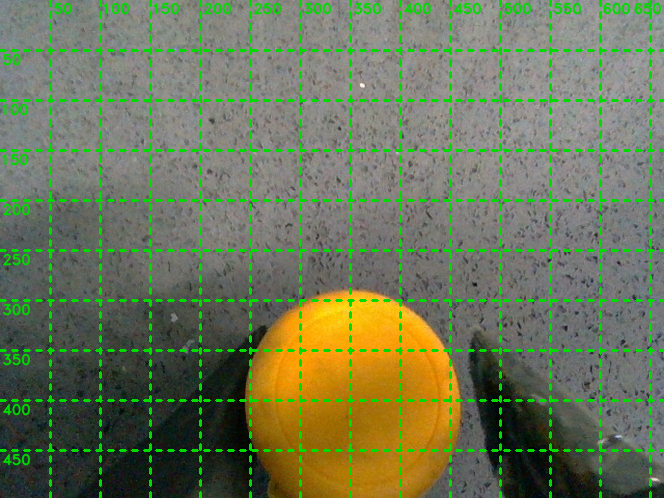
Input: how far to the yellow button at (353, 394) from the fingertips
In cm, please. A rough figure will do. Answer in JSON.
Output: {"result_cm": 3}
